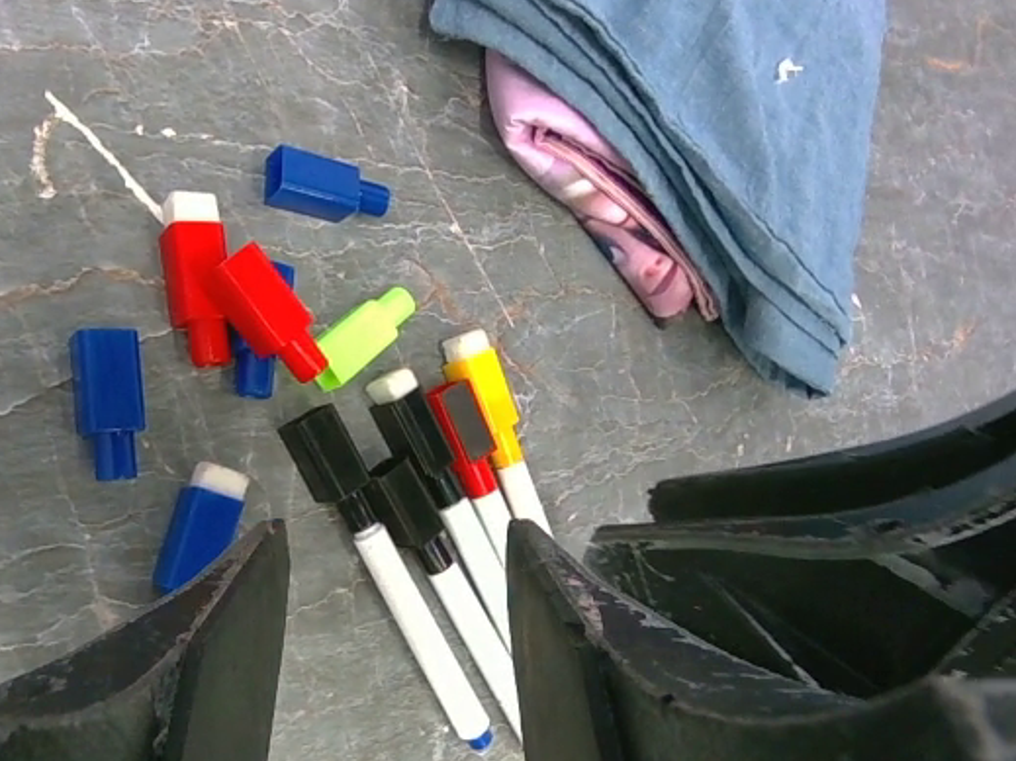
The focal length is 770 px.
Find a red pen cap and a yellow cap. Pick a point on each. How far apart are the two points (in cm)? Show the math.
Red pen cap: pixel (455, 402), depth ≈ 21.5 cm
Yellow cap: pixel (470, 362), depth ≈ 22.0 cm
Gap in the image plane ≈ 1.2 cm
Depth gap = 22.0 - 21.5 = 0.5 cm
Total distance = sqrt(gap in the image plane^2 + depth gap^2) = sqrt(1.2^2 + 0.5^2) = 1.3 cm
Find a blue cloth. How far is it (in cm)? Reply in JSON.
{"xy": [750, 161], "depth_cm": 25.9}
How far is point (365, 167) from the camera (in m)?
0.220
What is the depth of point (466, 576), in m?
0.223
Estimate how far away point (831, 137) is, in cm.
30.0
